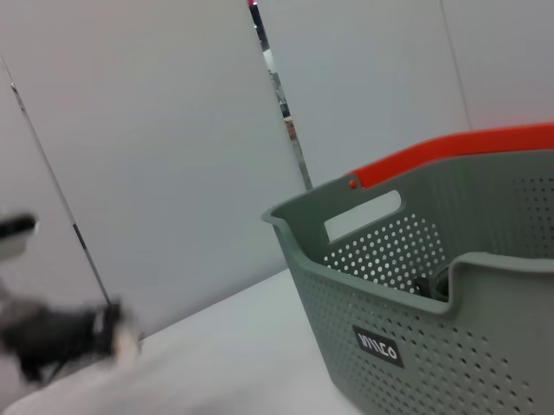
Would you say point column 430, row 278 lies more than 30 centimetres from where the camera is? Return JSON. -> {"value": true}
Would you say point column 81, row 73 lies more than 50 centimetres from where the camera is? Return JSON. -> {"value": true}
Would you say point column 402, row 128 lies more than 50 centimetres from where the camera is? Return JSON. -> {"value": true}
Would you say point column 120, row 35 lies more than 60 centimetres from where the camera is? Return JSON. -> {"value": true}
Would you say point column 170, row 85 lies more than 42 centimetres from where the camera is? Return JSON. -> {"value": true}
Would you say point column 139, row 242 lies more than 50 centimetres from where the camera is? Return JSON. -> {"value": true}
